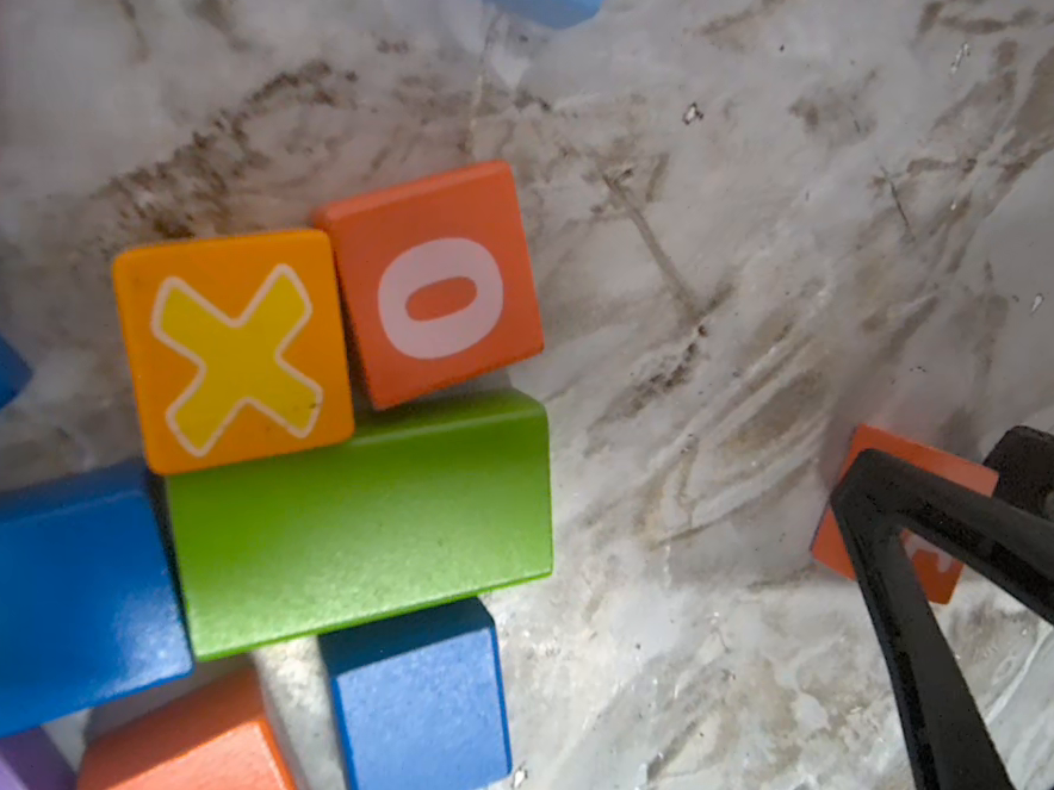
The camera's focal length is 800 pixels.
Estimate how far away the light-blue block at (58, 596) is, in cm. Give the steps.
Physical size: about 3.1 cm
Edges: (23, 489), (95, 706)
Apparent size = sqrt((95 - 23)^2 + (706 - 489)^2) = 229 px
Distance = focal length * physical size / apparent size = 800 * 3.1 / 229 = 10.8 cm
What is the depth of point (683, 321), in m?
0.15
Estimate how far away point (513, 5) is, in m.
0.13
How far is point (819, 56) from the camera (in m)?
0.15
